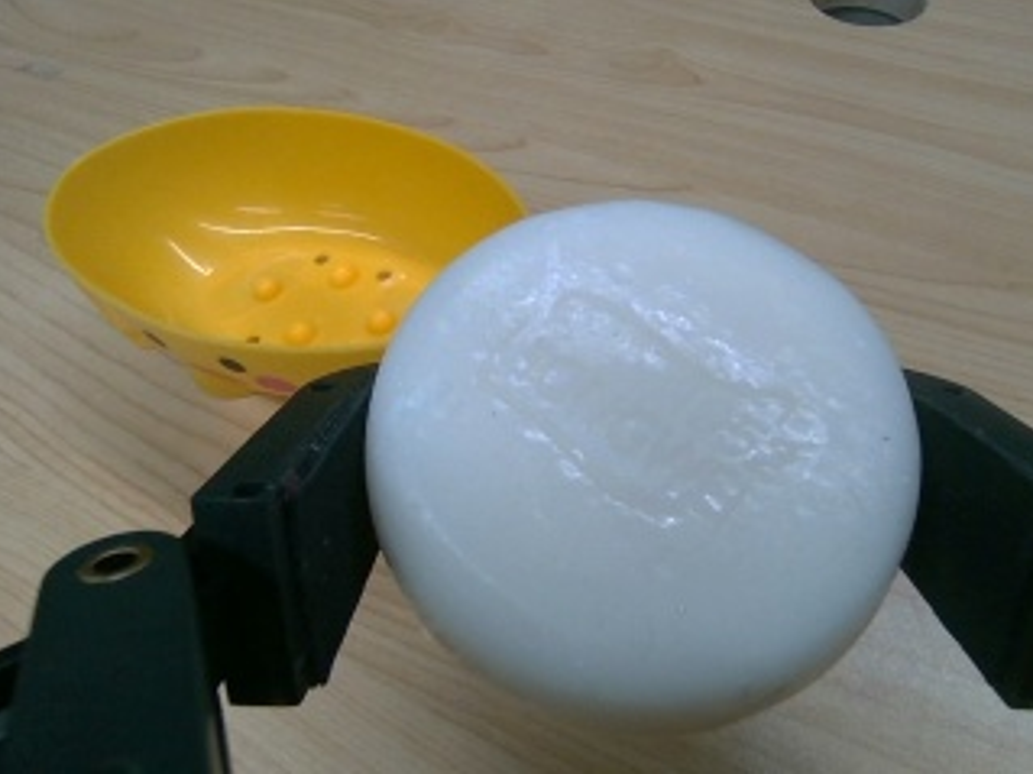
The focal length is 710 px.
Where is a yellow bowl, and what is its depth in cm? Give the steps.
Position in the image: (257, 228)
Edge pixels: (139, 346), (368, 121)
Size in pixels = sqrt((368 - 139)^2 + (346 - 121)^2) = 321 px
Physical size: about 8.0 cm
Depth = focal length * physical size / size in pixels = 710 * 8.0 / 321 = 17.7 cm
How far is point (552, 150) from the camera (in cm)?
26.1
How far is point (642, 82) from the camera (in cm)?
28.1
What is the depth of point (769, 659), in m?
0.071
